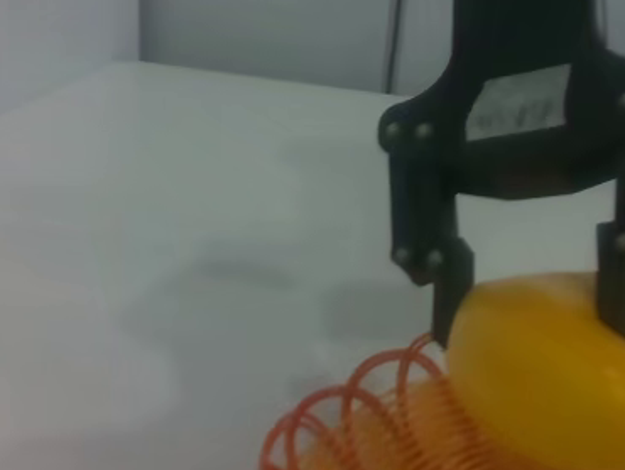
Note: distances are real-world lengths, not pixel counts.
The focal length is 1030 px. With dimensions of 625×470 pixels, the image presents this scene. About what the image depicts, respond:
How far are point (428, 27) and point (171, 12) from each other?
0.797 feet

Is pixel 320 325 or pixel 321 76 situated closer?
pixel 320 325

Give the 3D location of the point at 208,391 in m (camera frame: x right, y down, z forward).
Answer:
(-0.044, 0.066, 0.437)

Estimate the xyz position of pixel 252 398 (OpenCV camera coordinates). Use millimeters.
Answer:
(-25, 68, 434)

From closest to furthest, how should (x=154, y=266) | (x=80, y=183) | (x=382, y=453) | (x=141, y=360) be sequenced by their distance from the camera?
(x=382, y=453), (x=141, y=360), (x=154, y=266), (x=80, y=183)

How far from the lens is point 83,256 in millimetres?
551

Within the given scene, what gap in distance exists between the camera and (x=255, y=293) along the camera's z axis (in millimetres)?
520

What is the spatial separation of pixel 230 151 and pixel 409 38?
9.87 inches

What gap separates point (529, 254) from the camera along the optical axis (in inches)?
22.98

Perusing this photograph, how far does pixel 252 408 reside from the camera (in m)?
0.426

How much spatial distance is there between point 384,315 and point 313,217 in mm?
125

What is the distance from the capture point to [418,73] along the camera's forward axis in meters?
0.900

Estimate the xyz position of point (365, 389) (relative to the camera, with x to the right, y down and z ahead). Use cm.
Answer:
(2.2, 6.5, 43.7)

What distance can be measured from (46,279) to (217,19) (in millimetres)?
474

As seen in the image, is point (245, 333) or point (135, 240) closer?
point (245, 333)

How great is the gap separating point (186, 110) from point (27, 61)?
4.99 inches

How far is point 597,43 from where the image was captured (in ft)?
1.120

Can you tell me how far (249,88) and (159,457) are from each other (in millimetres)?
513

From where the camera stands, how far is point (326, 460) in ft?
1.241

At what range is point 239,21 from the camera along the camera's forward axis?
0.933 meters

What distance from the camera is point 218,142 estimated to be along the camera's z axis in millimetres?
731

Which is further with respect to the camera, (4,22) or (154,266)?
(4,22)

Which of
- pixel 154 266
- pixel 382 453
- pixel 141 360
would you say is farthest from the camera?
pixel 154 266
